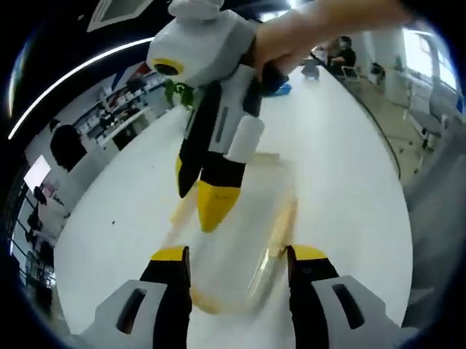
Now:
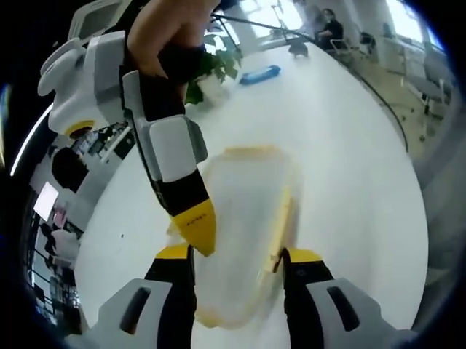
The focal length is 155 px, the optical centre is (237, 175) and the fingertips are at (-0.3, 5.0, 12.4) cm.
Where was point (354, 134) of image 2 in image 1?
[352, 156]
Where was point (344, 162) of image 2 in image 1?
[340, 179]
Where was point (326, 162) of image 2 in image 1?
[324, 176]
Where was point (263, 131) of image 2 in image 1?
[270, 141]
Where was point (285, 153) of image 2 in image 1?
[288, 163]
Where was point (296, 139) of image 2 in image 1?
[300, 153]
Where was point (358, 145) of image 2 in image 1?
[355, 166]
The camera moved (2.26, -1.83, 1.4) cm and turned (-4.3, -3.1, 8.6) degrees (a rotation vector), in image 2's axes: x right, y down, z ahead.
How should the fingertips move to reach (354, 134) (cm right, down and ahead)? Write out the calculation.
Match in image 1: (352, 156)
Lens distortion: large, but it mostly cancels out here
With the camera's turn undone = (352, 156) rotated by (4.3, 3.1, -8.6) degrees = (362, 124)
Shift in y = 124 − 134 = -10 px
Pixels from centre = 124 − 175 = -51 px
Depth = (focal length × move down − pixels from centre × move ahead) ÷ shift = (155 × (-1.83) − (-51) × 1.4) ÷ (-10) = (-283.65 − (-71.4)) ÷ (-10) = -212.25 ÷ (-10) = 21.2 cm
Right of the camera ≈ 21.0 cm
Down from the camera ≈ -7.6 cm
From the fingertips = (right, down, depth) − fingertips = (21.0, -7.6, 21.2) − (-0.3, 5.0, 12.4) = (21.3, -12.6, 8.8) cm
Would the fingertips close on that exact spot? no
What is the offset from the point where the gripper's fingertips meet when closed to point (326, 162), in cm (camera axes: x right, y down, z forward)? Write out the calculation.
Match in image 1: (324, 176)
Lens distortion: large, but it mostly cancels out here
With the camera's turn undone = (324, 176) rotated by (4.3, 3.1, -8.6) degrees = (334, 150)
Shift in y = 150 − 162 = -12 px
Pixels from centre = 150 − 175 = -25 px
Depth = (focal length × move down − pixels from centre × move ahead) ÷ shift = (155 × (-1.83) − (-25) × 1.4) ÷ (-12) = (-283.65 − (-35)) ÷ (-12) = -248.65 ÷ (-12) = 20.7 cm
Right of the camera ≈ 13.5 cm
Down from the camera ≈ -2.1 cm
From the fingertips = (right, down, depth) − fingertips = (13.5, -2.1, 20.7) − (-0.3, 5.0, 12.4) = (13.8, -7.1, 8.3) cm
Would the fingertips close on that exact spot? no
